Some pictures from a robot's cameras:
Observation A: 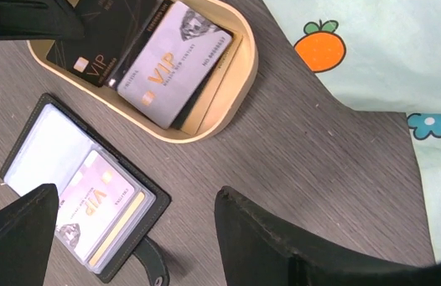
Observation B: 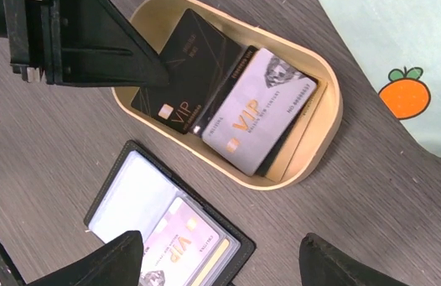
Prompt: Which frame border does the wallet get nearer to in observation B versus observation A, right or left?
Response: right

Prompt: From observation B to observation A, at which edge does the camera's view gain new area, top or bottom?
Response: bottom

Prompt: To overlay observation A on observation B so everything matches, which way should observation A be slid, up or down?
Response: down

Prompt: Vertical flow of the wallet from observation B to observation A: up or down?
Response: up

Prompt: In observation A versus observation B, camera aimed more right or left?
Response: right

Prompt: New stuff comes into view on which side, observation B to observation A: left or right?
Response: right

